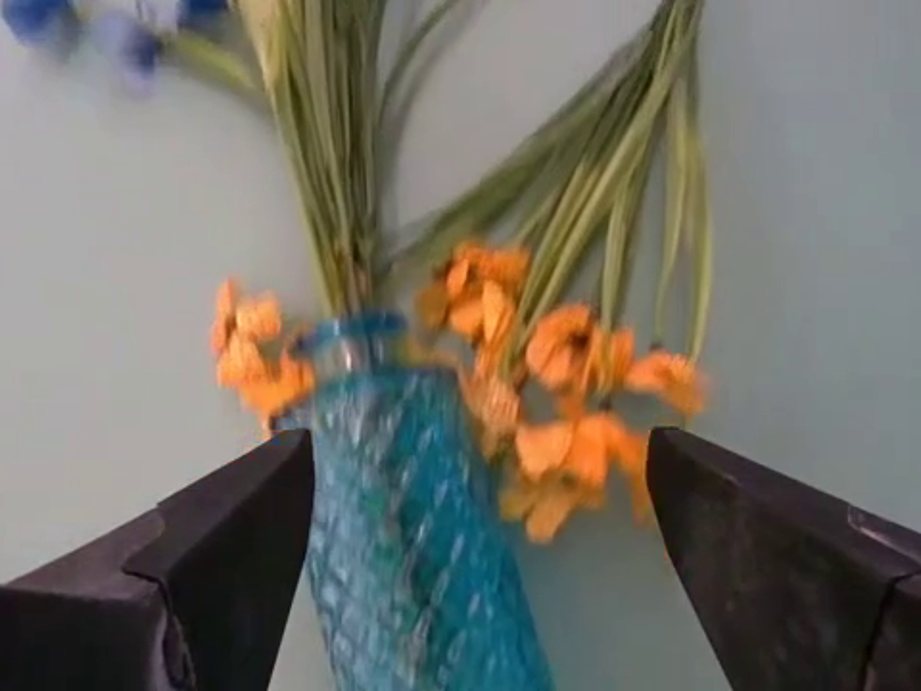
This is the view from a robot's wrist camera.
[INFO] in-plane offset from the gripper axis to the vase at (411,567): left: 1.4 cm; down: 4.9 cm
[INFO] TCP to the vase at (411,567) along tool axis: 3.1 cm
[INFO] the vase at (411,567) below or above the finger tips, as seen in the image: below
